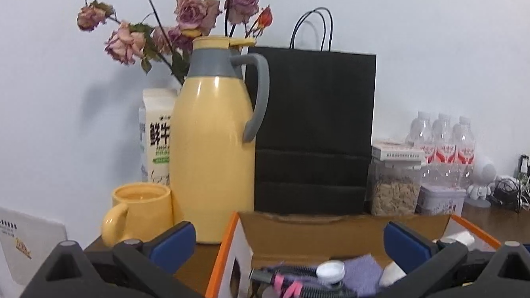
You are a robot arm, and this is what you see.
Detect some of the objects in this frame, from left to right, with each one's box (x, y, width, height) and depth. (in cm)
dried rose: [77, 1, 35, 30], 43.2 cm
yellow mug: [101, 182, 72, 65], 37.4 cm
dried rose: [105, 21, 40, 44], 40.0 cm
milk carton: [139, 89, 39, 96], 47.3 cm
dried rose: [151, 27, 20, 28], 50.3 cm
dried rose: [168, 26, 26, 28], 43.6 cm
yellow thermos jug: [169, 36, 101, 207], 40.6 cm
black paper bag: [249, 47, 127, 167], 56.4 cm
purple cloth: [343, 254, 40, 43], 30.8 cm
clear plastic food container: [368, 158, 54, 58], 56.5 cm
plastic water bottle: [405, 111, 30, 70], 65.9 cm
plastic water bottle: [432, 113, 24, 74], 64.2 cm
plastic water bottle: [453, 117, 23, 71], 65.4 cm

